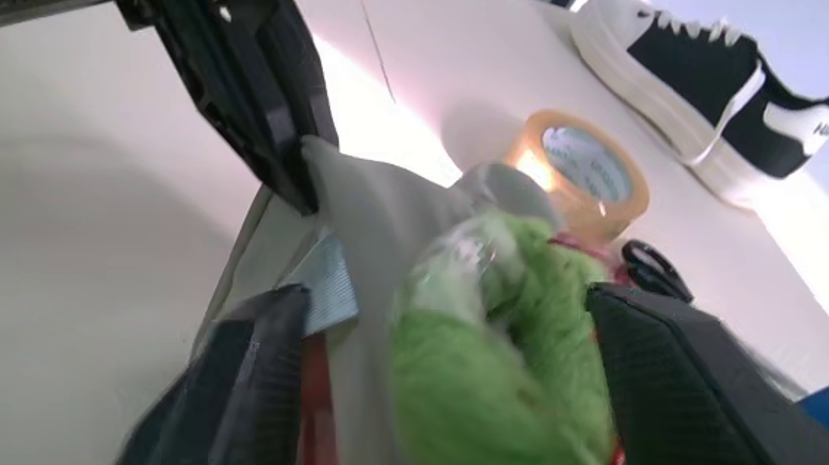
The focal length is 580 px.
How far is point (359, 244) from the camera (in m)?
0.126
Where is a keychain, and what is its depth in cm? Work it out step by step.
Position in the image: (655, 271)
Edge pixels: (621, 251), (693, 298)
Apparent span = √((693 - 621)² + (298 - 251)²) = 86 px
True span ≈ 6.3 cm
Depth = focal length · true span / apparent span = 580 · 6.3 / 86 = 42.5 cm
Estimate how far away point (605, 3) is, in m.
0.595
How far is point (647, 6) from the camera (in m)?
0.583
